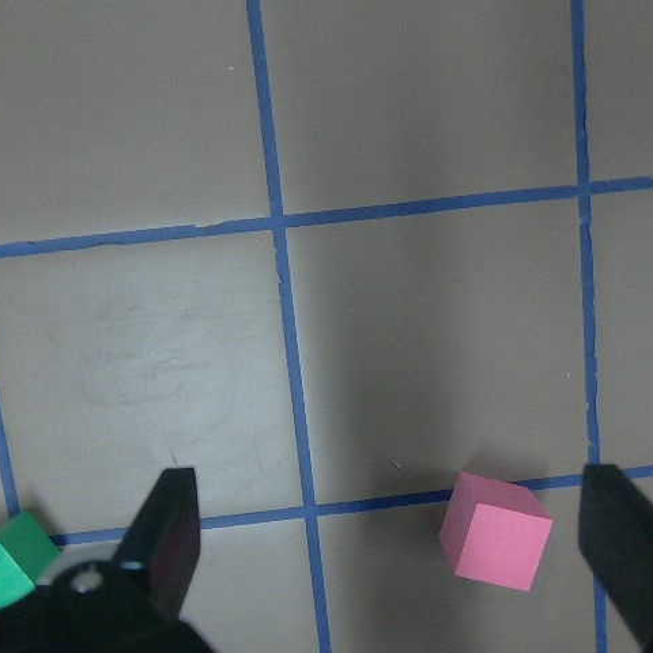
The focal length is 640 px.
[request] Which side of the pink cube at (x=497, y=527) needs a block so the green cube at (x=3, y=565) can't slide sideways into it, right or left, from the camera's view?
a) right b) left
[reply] b) left
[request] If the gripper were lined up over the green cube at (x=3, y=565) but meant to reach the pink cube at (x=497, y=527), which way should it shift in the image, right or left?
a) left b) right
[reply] b) right
